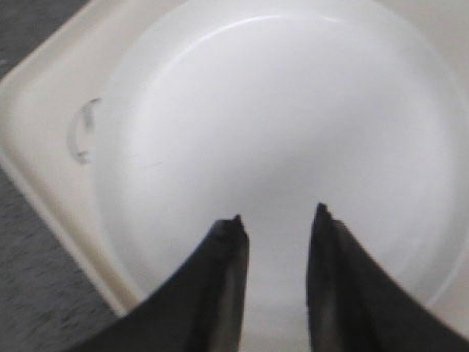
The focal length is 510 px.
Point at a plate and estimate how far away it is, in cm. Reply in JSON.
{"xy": [279, 96], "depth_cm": 26.2}
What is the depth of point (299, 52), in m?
0.264
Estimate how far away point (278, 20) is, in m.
0.265
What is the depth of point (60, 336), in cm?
25.1
